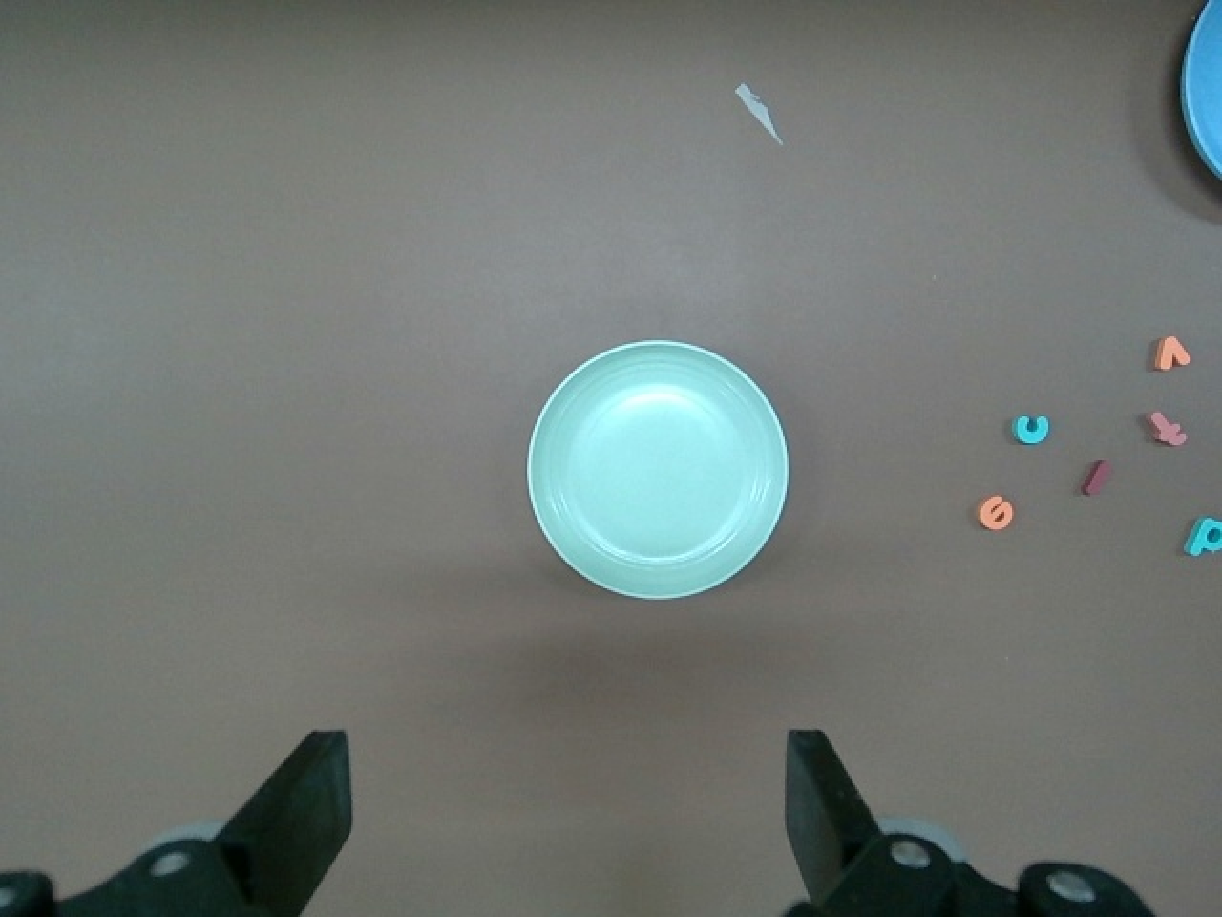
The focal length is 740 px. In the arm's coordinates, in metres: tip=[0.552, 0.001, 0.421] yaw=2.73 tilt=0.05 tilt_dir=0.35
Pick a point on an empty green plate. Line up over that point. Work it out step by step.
Empty green plate: pixel (659, 469)
Going straight down, the gripper lands at: (625, 479)
Offset right in the image ≈ 0.026 m
Offset up in the image ≈ 0.007 m
Image right, in the arm's axes = (cos(yaw), sin(yaw)) = (cos(2.73), sin(2.73)) = (-0.916, 0.400)
Image up, in the arm's axes = (-sin(yaw), cos(yaw)) = (-0.400, -0.916)
Move = offset right × image right + offset up × image up = 0.026 × (-0.916, 0.400) + 0.007 × (-0.400, -0.916) = (-0.027, 0.004) m
Goal = tip + move = (0.552, 0.001) + (-0.027, 0.004) = (0.525, 0.005) m
Distance to move = √((-0.027)² + 0.004²) = 0.027 m
Lined up before moving (within 0.02 m)? 0.027 ≥ 0.02, so no
